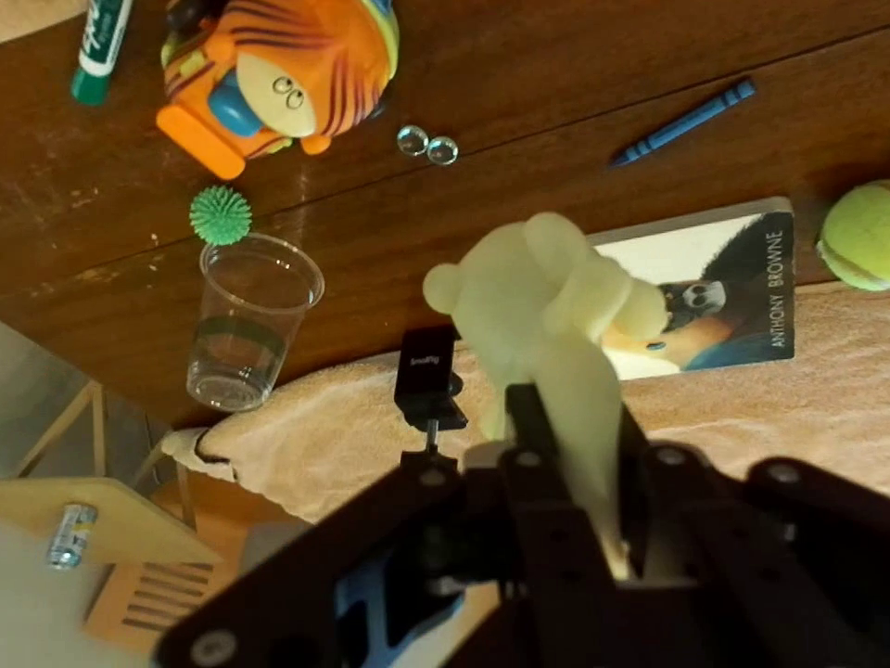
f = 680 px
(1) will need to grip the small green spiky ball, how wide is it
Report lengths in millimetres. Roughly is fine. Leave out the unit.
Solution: 39
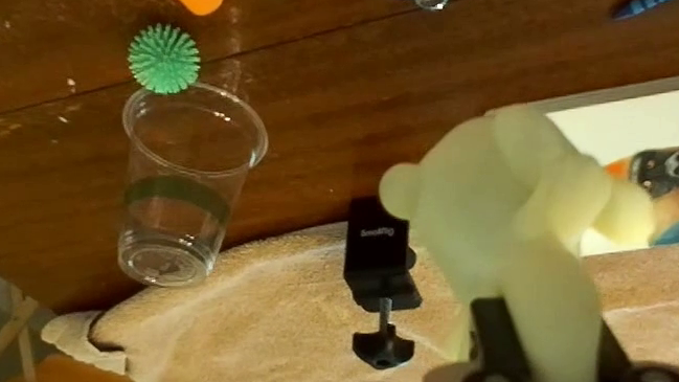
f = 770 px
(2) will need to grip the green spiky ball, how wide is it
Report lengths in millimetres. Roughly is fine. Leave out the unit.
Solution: 40
